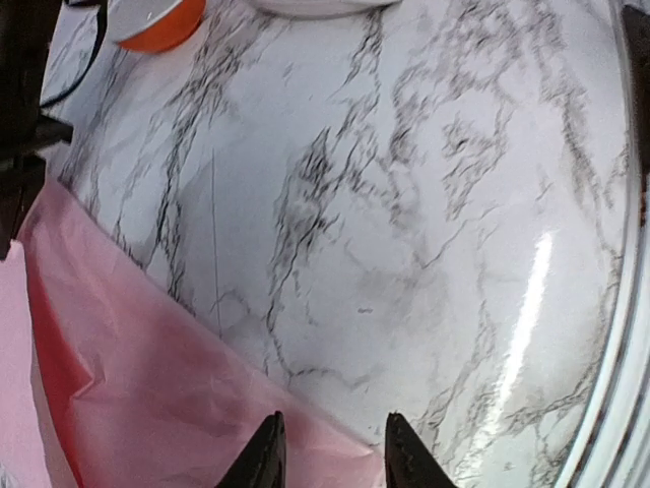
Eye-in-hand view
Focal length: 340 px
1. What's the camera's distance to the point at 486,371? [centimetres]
Around 17.1 cm.
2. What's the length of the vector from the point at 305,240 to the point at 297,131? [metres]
Around 0.078 m.
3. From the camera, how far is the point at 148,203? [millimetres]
Around 241 mm.
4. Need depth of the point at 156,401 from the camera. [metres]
Around 0.202 m.
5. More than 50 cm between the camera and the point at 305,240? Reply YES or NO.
NO.
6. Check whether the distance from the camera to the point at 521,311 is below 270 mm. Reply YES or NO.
YES.
